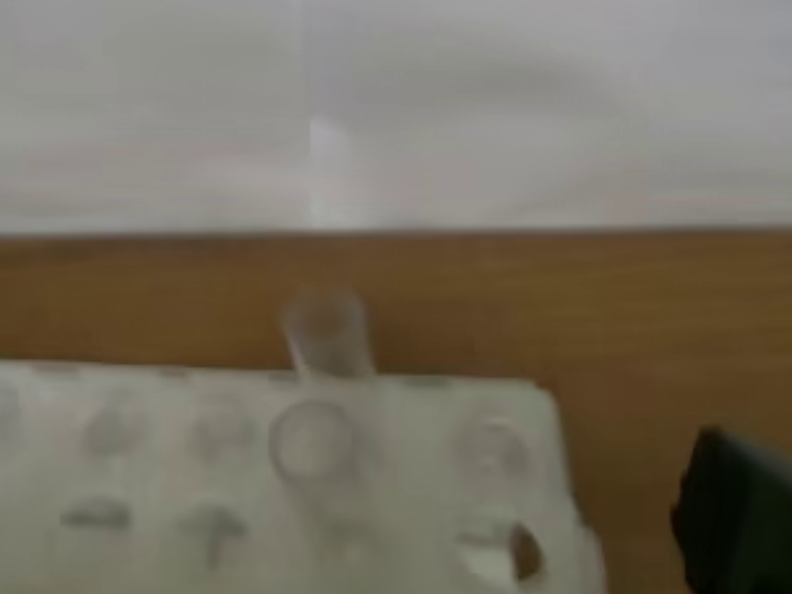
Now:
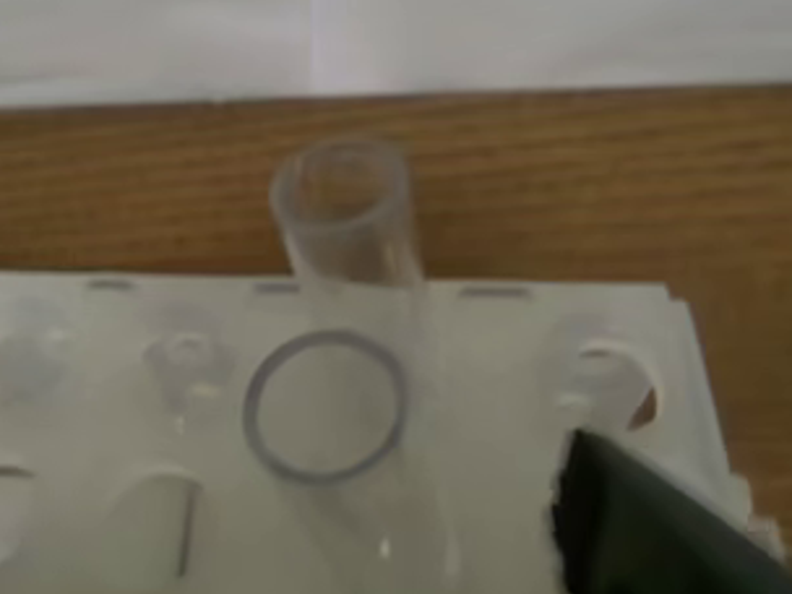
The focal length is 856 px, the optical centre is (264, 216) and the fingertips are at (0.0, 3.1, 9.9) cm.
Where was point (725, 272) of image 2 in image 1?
[627, 372]
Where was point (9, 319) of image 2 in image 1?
[104, 398]
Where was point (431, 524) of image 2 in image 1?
[378, 535]
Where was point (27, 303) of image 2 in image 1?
[117, 387]
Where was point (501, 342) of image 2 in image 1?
[428, 418]
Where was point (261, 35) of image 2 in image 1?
[270, 184]
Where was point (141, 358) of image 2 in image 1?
[192, 426]
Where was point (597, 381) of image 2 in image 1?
[493, 445]
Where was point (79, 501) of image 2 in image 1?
[151, 519]
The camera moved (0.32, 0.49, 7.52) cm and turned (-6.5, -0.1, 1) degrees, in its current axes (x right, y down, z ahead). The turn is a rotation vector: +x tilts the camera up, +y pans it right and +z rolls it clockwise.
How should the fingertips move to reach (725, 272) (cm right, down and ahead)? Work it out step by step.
Match in image 1: (627, 372)
Lens distortion: small
With the camera's turn undone = (627, 372) rotated by (6.5, 0.1, -1) degrees = (626, 267)
Shift in x = 626 - 725 = -99 px
Pixels from centre = 626 - 264 = 362 px
Depth = (focal length · move right - pixels from centre · move ahead) / shift = (856 · 0.32 - 362 · 7.52) / (-99) = (273.92 - 2722.24) / (-99) = -2448.32 / (-99) = 24.7 cm
Right of the camera = (x - centre x) · depth / focal length = (725 - 264) · 24.7 / 856 = 13.3 cm
Down from the camera = (y - centre y) · depth / focal length = (272 - 216) · 24.7 / 856 = 1.6 cm
Offset = (right, down, depth) - fingertips = (13.3, 1.6, 24.7) - (0.0, 3.1, 9.9) = (13.3, -1.5, 14.8) cm
Between the fingers? no
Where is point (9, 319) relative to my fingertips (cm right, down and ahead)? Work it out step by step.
Match in image 1: (104, 398)
Lens distortion: small
With the camera's turn undone = (104, 398) rotated by (6.5, 0.1, -1) degrees = (111, 301)
Shift in x = 111 - 9 = 102 px
Pixels from centre = 111 - 264 = -153 px
Depth = (focal length · move right - pixels from centre · move ahead) / shift = (856 · 0.32 - (-153) · 7.52) / 102 = (273.92 - (-1150.56)) / 102 = 1424.48 / 102 = 14.0 cm
Right of the camera = (x - centre x) · depth / focal length = (9 - 264) · 14.0 / 856 = -4.2 cm
Down from the camera = (y - centre y) · depth / focal length = (319 - 216) · 14.0 / 856 = 1.7 cm
Offset = (right, down, depth) - fingertips = (-4.2, 1.7, 14.0) - (0.0, 3.1, 9.9) = (-4.2, -1.4, 4.1) cm
Between the fingers? no
